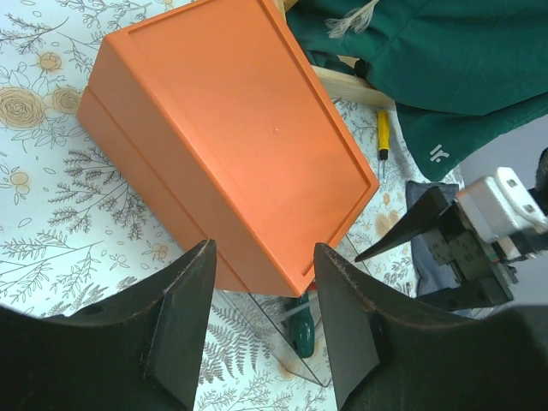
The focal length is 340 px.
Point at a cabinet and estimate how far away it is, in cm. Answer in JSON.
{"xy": [231, 137], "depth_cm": 25.6}
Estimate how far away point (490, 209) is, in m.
0.224
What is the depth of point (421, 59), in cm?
45.5
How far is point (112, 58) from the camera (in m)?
0.217
